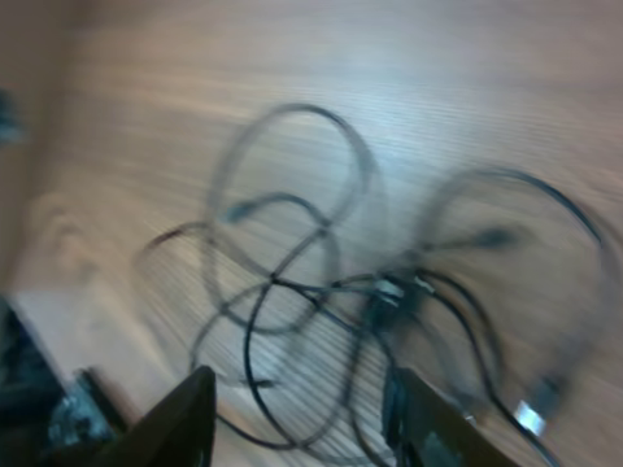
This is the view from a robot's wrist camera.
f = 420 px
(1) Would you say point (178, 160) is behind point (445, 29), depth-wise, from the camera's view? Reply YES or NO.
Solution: YES.
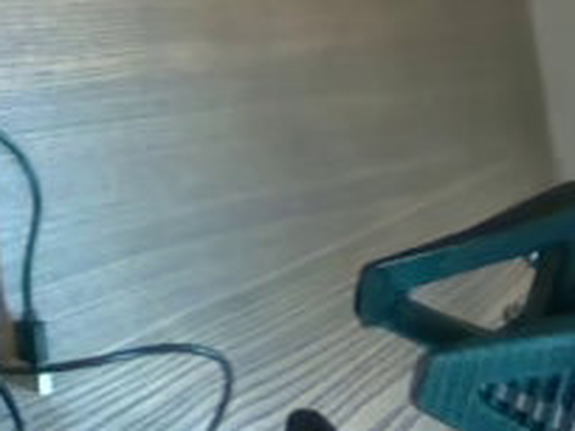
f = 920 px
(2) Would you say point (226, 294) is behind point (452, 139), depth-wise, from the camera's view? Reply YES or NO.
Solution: NO.
